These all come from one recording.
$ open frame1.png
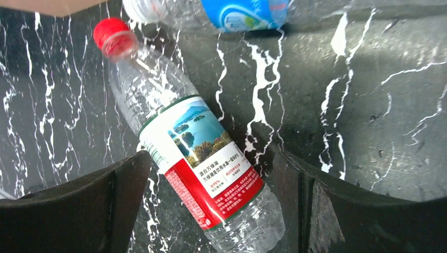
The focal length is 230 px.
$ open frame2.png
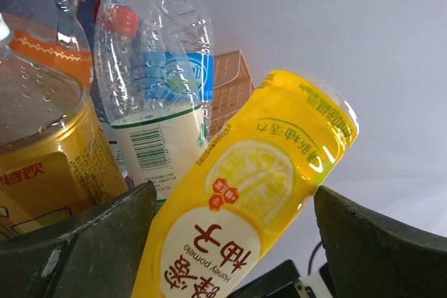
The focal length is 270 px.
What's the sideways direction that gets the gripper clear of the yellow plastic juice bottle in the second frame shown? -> Left
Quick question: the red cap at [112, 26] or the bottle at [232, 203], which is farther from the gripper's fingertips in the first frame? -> The red cap
